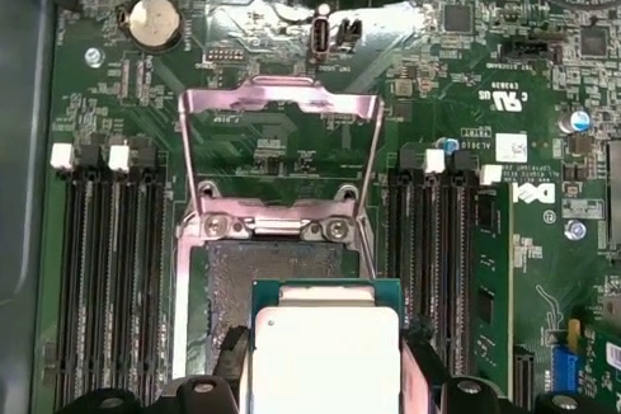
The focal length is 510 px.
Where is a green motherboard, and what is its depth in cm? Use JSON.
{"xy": [499, 83], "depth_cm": 20.7}
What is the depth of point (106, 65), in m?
0.200
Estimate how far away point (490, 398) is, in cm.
10.1
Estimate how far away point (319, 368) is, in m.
0.144
